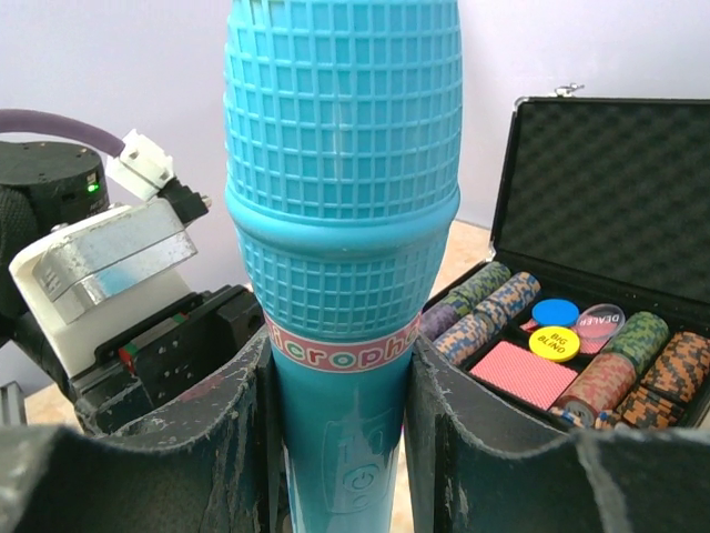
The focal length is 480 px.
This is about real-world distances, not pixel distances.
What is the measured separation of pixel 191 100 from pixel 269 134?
28.68 inches

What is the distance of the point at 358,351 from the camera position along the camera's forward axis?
0.10 m

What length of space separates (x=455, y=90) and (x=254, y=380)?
6.8cm

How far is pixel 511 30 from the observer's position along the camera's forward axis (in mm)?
644

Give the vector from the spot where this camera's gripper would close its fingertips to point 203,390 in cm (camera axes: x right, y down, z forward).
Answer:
(-2.8, 0.3, -5.4)

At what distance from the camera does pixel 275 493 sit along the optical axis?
0.10m

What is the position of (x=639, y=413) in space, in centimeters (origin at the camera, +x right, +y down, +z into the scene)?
(23.6, 12.2, 39.1)

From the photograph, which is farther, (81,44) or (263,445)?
(81,44)

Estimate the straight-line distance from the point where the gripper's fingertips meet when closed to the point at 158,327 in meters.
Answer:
0.10

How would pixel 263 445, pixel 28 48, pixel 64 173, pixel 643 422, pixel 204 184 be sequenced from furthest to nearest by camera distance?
pixel 204 184 > pixel 28 48 > pixel 643 422 > pixel 64 173 > pixel 263 445

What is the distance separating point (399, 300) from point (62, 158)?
0.677ft

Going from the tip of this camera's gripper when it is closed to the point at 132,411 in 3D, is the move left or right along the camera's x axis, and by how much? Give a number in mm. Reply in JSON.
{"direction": "left", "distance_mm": 80}

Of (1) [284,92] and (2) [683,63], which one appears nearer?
(1) [284,92]

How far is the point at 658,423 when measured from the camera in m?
0.39

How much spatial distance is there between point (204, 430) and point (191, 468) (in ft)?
0.08

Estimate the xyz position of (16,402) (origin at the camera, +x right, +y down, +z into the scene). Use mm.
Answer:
(-460, 184, 648)

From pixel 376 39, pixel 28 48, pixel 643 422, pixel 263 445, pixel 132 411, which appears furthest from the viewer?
pixel 28 48

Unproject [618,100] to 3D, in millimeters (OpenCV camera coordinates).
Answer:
(290, -183, 522)

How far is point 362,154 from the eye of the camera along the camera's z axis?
0.07 metres

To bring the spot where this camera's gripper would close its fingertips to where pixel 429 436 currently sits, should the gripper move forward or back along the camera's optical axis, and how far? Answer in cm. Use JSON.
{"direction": "back", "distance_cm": 6.1}

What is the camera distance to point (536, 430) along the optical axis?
0.07 meters

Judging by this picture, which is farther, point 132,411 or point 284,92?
point 132,411

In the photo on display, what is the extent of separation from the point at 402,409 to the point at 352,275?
52 mm

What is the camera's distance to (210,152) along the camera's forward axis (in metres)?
0.76

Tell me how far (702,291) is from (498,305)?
8.02 inches

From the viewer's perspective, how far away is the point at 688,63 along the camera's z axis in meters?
0.50

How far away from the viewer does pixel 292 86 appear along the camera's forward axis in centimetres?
6.8
